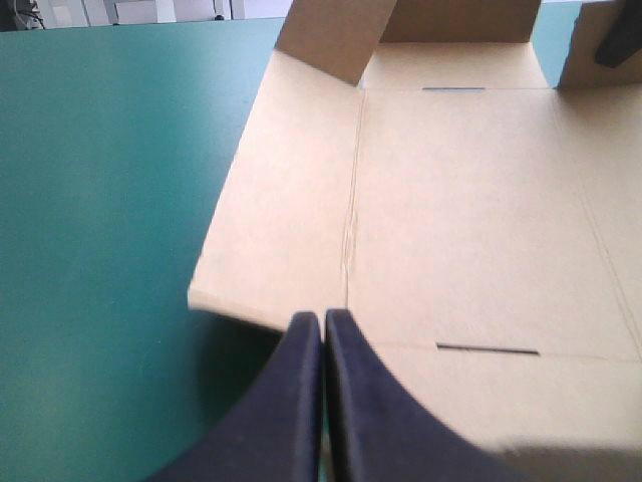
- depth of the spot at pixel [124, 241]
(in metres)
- About 0.381m.
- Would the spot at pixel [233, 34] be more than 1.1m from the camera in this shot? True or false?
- False.
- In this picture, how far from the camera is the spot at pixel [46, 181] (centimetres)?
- About 43.5cm.
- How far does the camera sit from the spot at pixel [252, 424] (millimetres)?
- About 72mm.
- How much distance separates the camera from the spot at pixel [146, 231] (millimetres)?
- About 389mm.
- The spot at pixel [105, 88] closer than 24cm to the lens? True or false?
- False.
